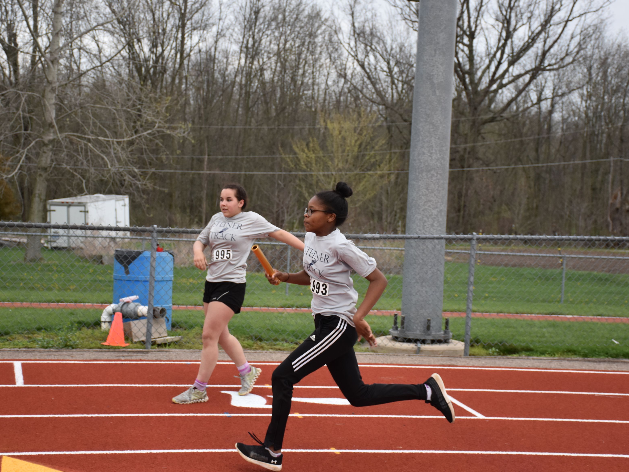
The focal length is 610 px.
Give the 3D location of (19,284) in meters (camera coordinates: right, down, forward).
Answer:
(-6.72, 1.11, 13.89)

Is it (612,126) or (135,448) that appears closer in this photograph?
(135,448)

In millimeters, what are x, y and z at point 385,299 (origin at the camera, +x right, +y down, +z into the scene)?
(1807, 1617, 15662)

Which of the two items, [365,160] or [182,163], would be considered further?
[182,163]

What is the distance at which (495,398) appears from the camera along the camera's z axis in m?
6.76

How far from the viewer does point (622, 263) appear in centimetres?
2131

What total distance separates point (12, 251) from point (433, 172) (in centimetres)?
1485

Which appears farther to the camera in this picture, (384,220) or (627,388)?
(384,220)

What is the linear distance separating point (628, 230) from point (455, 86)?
13.9 metres

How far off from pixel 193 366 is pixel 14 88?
55.2ft

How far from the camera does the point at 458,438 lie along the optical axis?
5.35m

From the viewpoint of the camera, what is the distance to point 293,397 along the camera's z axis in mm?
6416

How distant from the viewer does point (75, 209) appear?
28.6 meters

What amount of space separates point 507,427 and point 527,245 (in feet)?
85.3

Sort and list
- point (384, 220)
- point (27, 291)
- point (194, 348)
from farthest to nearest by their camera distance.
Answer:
point (384, 220) → point (27, 291) → point (194, 348)

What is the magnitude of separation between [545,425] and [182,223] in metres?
29.8

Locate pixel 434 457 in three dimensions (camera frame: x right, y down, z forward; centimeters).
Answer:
(95, 176, 486)

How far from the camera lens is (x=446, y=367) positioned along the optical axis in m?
8.21

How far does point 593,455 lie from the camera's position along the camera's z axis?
201 inches

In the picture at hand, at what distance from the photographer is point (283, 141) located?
41541 millimetres

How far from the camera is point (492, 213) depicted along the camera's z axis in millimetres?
41013

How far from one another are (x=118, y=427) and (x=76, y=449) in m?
0.56

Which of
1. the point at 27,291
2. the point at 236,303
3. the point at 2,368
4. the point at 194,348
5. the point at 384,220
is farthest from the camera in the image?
the point at 384,220
